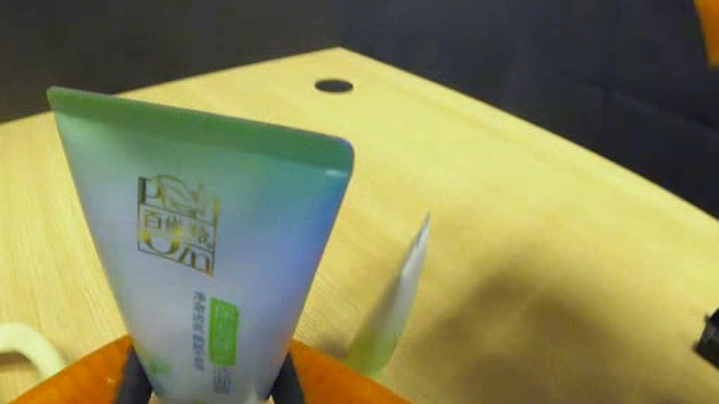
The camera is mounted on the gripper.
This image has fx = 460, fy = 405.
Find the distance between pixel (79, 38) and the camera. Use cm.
about 41.9 cm
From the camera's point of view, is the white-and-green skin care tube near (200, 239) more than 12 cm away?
no
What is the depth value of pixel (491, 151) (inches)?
about 19.5 in
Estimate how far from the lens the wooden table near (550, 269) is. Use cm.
about 34.5 cm
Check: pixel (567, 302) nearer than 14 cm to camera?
no
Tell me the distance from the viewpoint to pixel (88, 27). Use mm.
about 417 mm
